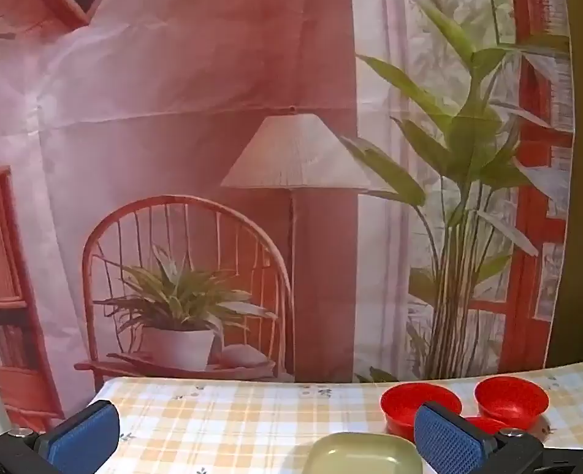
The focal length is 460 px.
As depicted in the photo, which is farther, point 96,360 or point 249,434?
point 96,360

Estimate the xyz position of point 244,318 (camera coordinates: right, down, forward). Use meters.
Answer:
(-0.083, 0.143, 0.797)

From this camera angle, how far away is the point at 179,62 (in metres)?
0.667

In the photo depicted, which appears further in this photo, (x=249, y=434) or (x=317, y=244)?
(x=317, y=244)

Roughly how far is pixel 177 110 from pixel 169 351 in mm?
441

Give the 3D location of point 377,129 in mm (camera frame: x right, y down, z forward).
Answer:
(132, -166, 684)

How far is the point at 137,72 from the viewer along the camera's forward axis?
2.206 ft

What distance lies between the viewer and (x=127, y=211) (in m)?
0.747

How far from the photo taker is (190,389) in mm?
722

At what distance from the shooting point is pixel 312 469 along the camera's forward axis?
20.59 inches

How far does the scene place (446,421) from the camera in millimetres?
113

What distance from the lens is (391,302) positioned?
30.26 inches

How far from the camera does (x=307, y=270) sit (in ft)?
2.503

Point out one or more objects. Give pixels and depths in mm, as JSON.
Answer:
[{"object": "table", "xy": [176, 435], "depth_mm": 605}]

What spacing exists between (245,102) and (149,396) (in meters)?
0.499

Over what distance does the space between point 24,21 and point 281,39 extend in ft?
1.500

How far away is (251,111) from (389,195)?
0.820 feet
